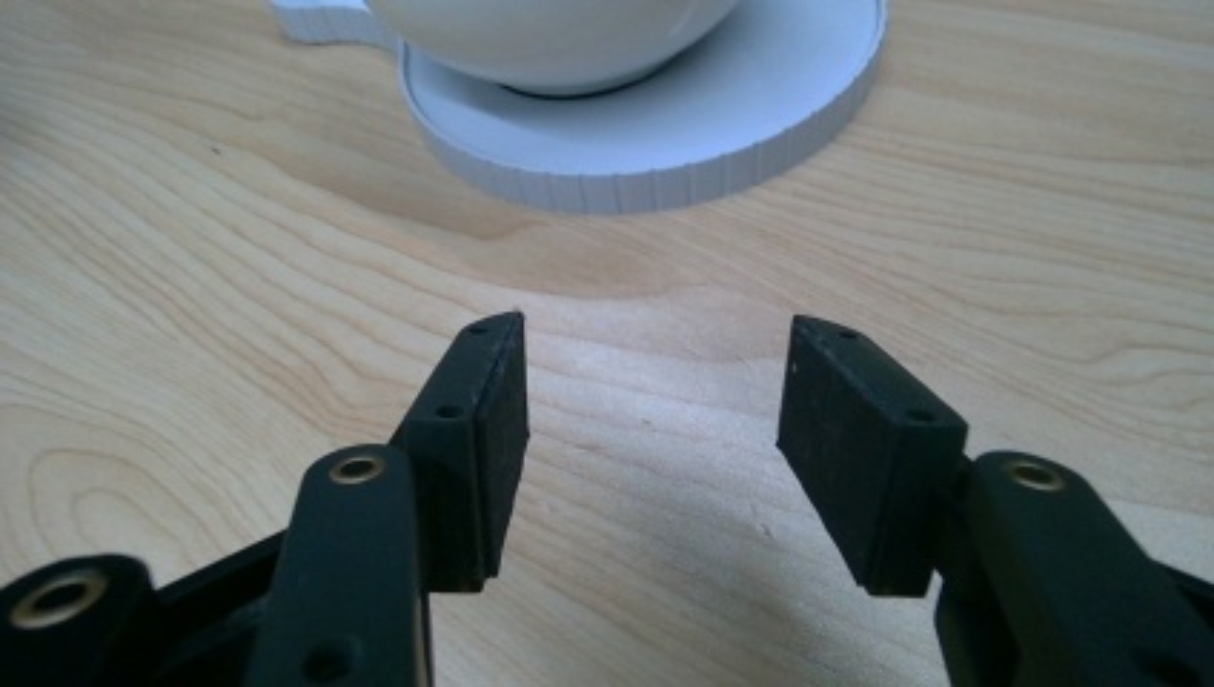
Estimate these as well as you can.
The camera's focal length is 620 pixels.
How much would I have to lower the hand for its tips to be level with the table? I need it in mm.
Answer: The tips are 35 mm up.
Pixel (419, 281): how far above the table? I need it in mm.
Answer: Its height is 0 mm.
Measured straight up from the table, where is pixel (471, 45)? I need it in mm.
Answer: It's 47 mm up.
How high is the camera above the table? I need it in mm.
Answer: The camera is at 133 mm.
